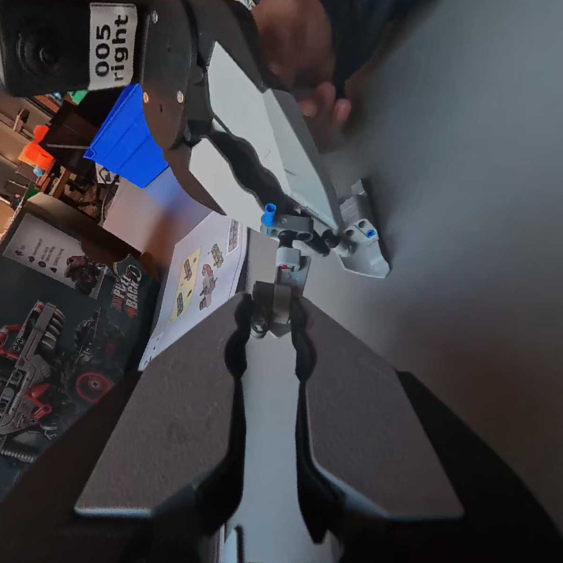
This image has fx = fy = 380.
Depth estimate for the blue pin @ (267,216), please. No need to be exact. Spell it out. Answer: seventeen centimetres
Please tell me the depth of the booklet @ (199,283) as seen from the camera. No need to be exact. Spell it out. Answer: thirty-five centimetres
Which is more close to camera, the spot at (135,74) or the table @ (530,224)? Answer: the table @ (530,224)
